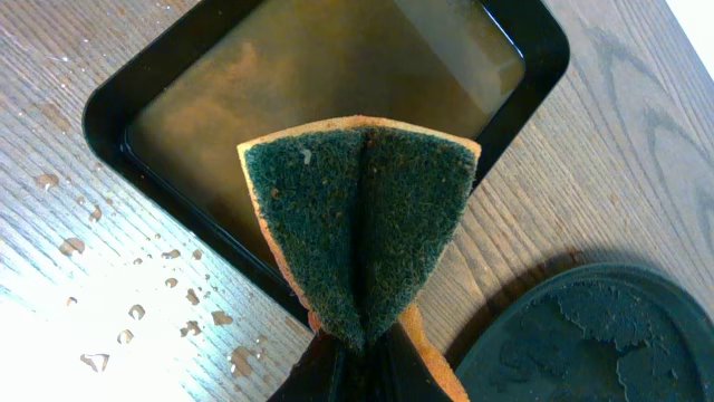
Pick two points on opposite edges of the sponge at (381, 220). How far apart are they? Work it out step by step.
Real size ≈ 4.2 cm
Edges: (275, 254), (467, 194)
Size in the image = √((467 - 275)² + (254 - 194)²) = 201 px
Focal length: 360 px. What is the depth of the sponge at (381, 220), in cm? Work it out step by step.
Depth = focal length × real size / size in the image = 360 × 4.2 / 201 = 7.5 cm
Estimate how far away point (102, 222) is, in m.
0.205
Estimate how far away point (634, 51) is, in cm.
34.1
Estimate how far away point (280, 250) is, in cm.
7.2
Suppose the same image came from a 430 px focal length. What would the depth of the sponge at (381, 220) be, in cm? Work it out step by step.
Depth = focal length × real size / size in the image = 430 × 4.2 / 201 = 9.0 cm
